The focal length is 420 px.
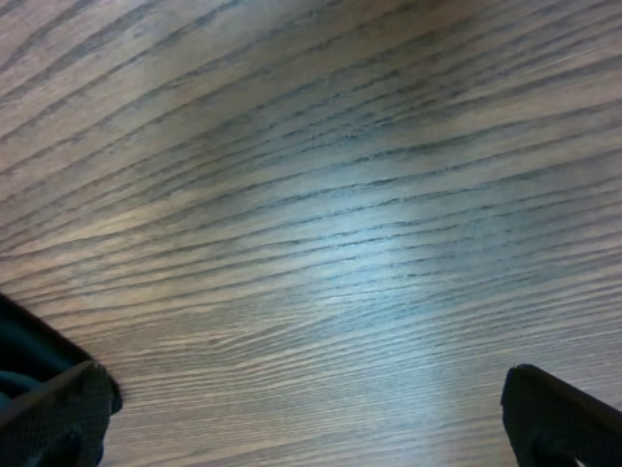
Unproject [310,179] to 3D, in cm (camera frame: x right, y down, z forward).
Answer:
(0.0, -1.8, 13.8)

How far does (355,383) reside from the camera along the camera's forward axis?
0.665ft

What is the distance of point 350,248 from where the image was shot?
0.506 ft

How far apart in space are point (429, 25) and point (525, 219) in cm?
7.2

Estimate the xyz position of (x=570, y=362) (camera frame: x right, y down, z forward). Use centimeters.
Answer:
(11.2, 5.6, 18.2)

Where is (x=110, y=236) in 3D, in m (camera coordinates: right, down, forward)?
(-0.077, 0.001, 0.160)

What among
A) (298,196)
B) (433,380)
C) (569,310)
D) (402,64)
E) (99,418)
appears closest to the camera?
(99,418)

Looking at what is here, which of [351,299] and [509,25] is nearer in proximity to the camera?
[509,25]

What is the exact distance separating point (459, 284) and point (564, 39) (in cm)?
8.7

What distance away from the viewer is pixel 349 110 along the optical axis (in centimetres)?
12.3

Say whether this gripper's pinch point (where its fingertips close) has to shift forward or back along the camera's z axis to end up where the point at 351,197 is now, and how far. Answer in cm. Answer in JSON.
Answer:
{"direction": "forward", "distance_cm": 4.6}

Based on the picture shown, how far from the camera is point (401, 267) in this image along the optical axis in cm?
15.7

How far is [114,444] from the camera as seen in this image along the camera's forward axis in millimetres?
263

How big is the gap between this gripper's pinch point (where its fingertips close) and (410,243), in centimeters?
7.3

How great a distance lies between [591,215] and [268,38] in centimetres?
11.6

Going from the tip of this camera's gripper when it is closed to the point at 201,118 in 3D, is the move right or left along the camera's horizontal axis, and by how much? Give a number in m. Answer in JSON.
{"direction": "left", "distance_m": 0.032}

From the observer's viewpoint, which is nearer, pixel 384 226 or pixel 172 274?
pixel 384 226

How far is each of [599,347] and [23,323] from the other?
0.256 meters

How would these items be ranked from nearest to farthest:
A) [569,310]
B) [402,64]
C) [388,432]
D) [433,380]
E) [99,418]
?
1. [99,418]
2. [402,64]
3. [569,310]
4. [433,380]
5. [388,432]

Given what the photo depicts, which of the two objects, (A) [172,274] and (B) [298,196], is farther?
(A) [172,274]

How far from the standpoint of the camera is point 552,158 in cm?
12.7

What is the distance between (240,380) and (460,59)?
17.2cm

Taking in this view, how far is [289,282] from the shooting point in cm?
16.6

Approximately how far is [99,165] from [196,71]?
0.164 feet

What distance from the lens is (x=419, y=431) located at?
0.737 feet

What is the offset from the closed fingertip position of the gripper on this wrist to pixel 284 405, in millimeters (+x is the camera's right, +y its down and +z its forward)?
(-13, 55, 125)

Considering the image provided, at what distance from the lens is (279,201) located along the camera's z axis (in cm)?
14.4
